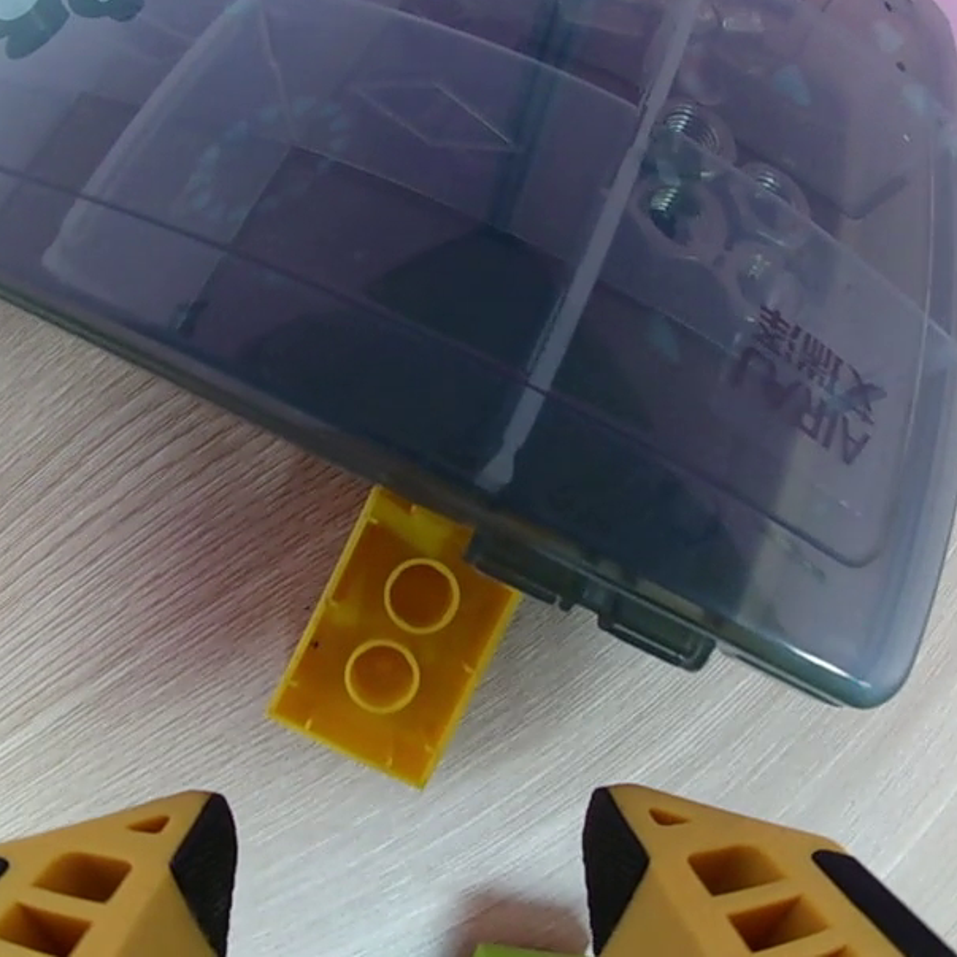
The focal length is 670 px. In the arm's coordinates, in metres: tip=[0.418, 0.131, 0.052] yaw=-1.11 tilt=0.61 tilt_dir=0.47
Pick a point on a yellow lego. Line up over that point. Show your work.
Yellow lego: pixel (395, 659)
Where the gripper would land: (414, 782)
Offset right in the picture ≈ -0.003 m
Offset up in the picture ≈ 0.023 m
Picture right, in the arm's axes = (cos(yaw), sin(yaw)) = (cos(-1.11), sin(-1.11)) = (0.445, -0.896)
Picture up, in the arm's axes = (-sin(yaw), cos(yaw)) = (0.896, 0.445)
Move = offset right × picture right + offset up × picture up = -0.003 × (0.445, -0.896) + 0.023 × (0.896, 0.445) = (0.019, 0.013) m
Goal = tip + move = (0.418, 0.131) + (0.019, 0.013) = (0.437, 0.144) m
Length of the move = √(0.019² + 0.013²) = 0.023 m
Lined up before moving (within 0.02 m)? 0.023 ≥ 0.02, so no
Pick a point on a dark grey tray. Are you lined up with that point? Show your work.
Dark grey tray: pixel (380, 230)
Where the gripper would land: (414, 782)
Offset right in the picture ≈ -0.004 m
Offset up in the picture ≈ 0.082 m
Picture right, in the arm's axes = (cos(yaw), sin(yaw)) = (cos(-1.11), sin(-1.11)) = (0.445, -0.896)
Picture up, in the arm's axes = (-sin(yaw), cos(yaw)) = (0.896, 0.445)
Move = offset right × picture right + offset up × picture up = -0.004 × (0.445, -0.896) + 0.082 × (0.896, 0.445) = (0.072, 0.040) m
Goal = tip + move = (0.418, 0.131) + (0.072, 0.040) = (0.490, 0.171) m
Length of the move = √(0.072² + 0.040²) = 0.082 m
Lined up (within 0.02 m)? 0.082 ≥ 0.02, so no
